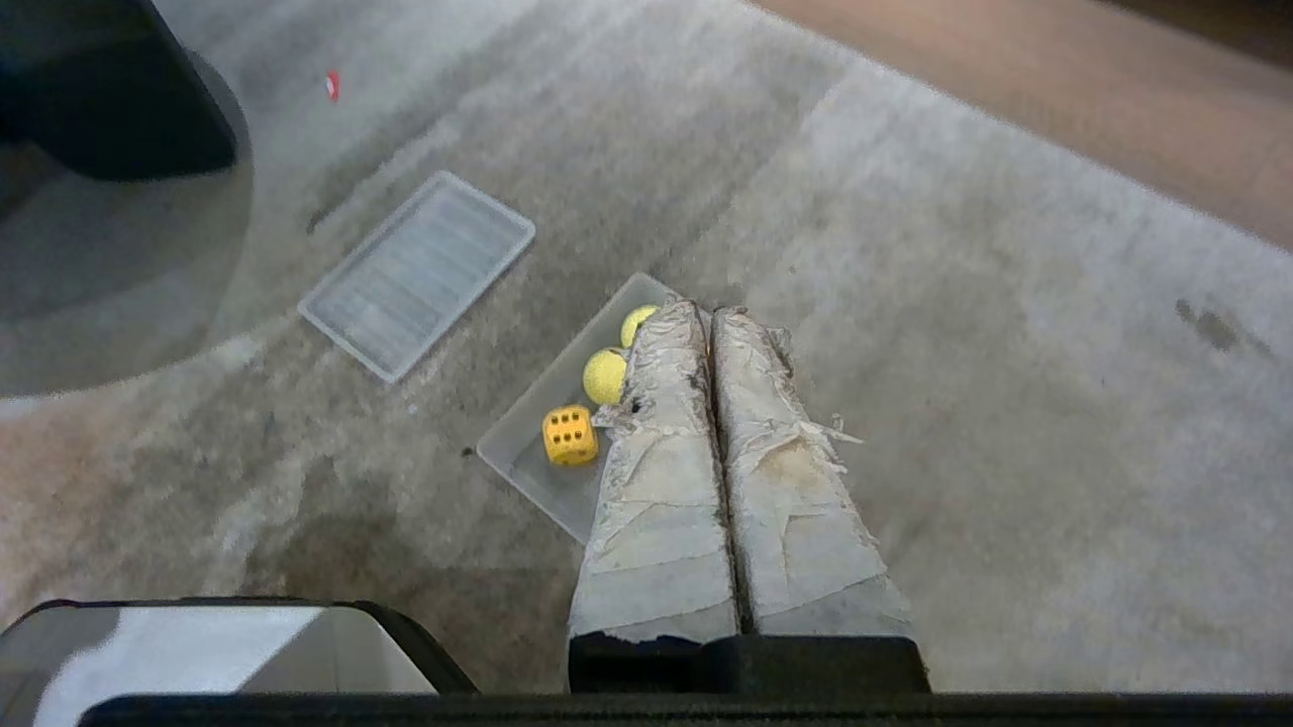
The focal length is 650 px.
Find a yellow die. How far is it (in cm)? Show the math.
Location: (568, 427)
Edge pixels: (564, 407), (575, 465)
Span in the image = sqrt((575 - 564)^2 + (465 - 407)^2) = 59 px
Physical span: about 6.2 cm
Depth = focal length * physical span / span in the image = 650 * 6.2 / 59 = 68.3 cm
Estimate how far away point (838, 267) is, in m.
0.804
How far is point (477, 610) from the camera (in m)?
0.662
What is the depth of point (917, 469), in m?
0.691
